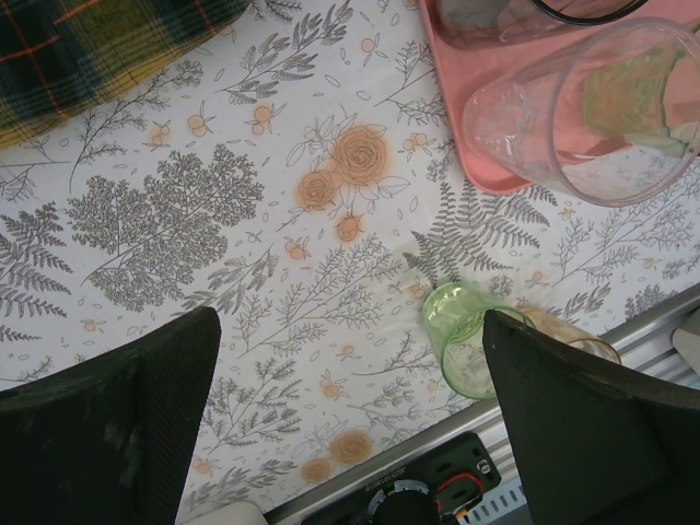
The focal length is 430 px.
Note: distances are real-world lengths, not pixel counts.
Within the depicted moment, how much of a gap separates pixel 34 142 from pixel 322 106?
20.4 cm

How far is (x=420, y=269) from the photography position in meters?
0.36

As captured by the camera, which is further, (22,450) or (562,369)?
(562,369)

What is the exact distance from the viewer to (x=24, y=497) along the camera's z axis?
2.57 inches

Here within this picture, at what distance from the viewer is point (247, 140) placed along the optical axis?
31.4cm

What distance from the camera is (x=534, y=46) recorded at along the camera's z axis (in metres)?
0.31

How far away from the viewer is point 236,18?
0.867 feet

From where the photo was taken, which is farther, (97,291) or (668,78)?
(97,291)

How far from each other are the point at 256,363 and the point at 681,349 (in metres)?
0.40

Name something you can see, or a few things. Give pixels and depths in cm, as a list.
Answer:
- floral tablecloth (273, 219): 33.3 cm

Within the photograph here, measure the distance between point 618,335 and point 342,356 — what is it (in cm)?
26.4

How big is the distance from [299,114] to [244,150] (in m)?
0.05

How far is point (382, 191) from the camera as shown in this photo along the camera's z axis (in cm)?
33.7

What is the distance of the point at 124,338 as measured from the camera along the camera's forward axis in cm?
34.7

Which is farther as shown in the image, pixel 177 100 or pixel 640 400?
pixel 177 100

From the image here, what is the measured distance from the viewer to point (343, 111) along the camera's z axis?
0.32 metres

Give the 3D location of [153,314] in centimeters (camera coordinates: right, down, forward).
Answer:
(-15.5, 4.1, 34.4)

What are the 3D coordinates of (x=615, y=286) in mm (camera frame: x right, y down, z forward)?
(246, 21, 387)
